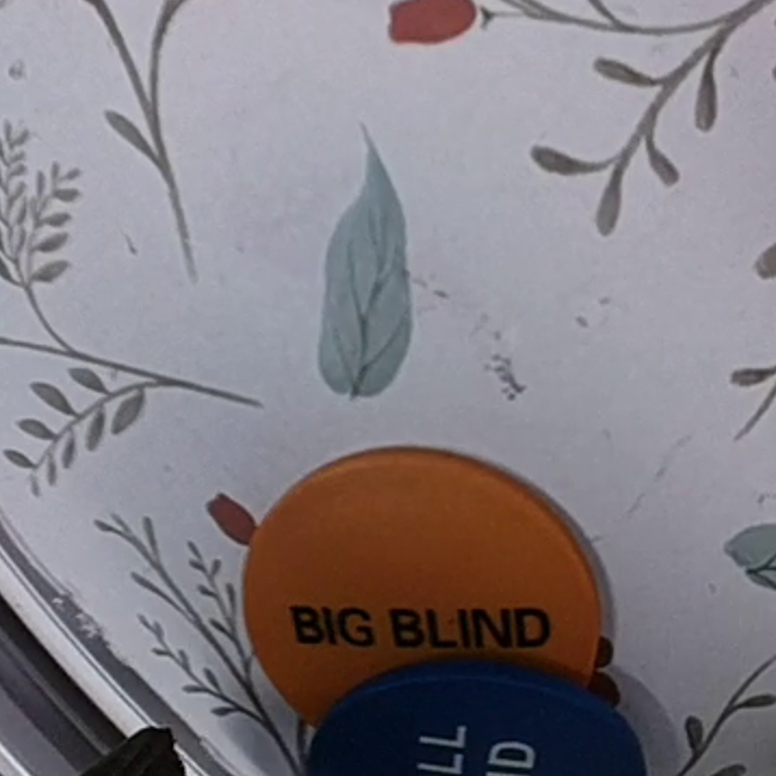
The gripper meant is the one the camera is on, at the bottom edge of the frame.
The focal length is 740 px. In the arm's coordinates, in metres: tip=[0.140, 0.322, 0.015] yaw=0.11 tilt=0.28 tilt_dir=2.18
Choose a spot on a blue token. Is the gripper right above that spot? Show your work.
Blue token: pixel (464, 770)
Where the gripper would land: (499, 774)
Error right in the picture ≈ -0.005 m
Error up in the picture ≈ 0.002 m
Picture right, in the arm's axes = (cos(yaw), sin(yaw)) = (cos(0.11), sin(0.11)) = (0.994, 0.110)
Picture up, in the arm's axes = (-sin(yaw), cos(yaw)) = (-0.110, 0.994)
Move = error right * picture right + error up * picture up = -0.005 * (0.994, 0.110) + 0.002 * (-0.110, 0.994) = (-0.005, 0.001) m
Target = tip + move = (0.140, 0.322) + (-0.005, 0.001) = (0.135, 0.323) m
Distance to move = sqrt((-0.005)^2 + 0.001^2) = 0.005 m
Lined up (within 0.02 m)? 0.005 < 0.02, so yes
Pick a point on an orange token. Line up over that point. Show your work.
Orange token: pixel (402, 558)
Where the gripper would land: (499, 774)
Error right in the picture ≈ -0.013 m
Error up in the picture ≈ 0.033 m
Picture right, in the arm's axes = (cos(yaw), sin(yaw)) = (cos(0.11), sin(0.11)) = (0.994, 0.110)
Picture up, in the arm's axes = (-sin(yaw), cos(yaw)) = (-0.110, 0.994)
Move = error right * picture right + error up * picture up = -0.013 * (0.994, 0.110) + 0.033 * (-0.110, 0.994) = (-0.017, 0.031) m
Target = tip + move = (0.140, 0.322) + (-0.017, 0.031) = (0.123, 0.353) m
Distance to move = sqrt((-0.017)^2 + 0.031^2) = 0.035 m
Lined up before moving (within 0.02 m)? 0.035 >= 0.02, so no
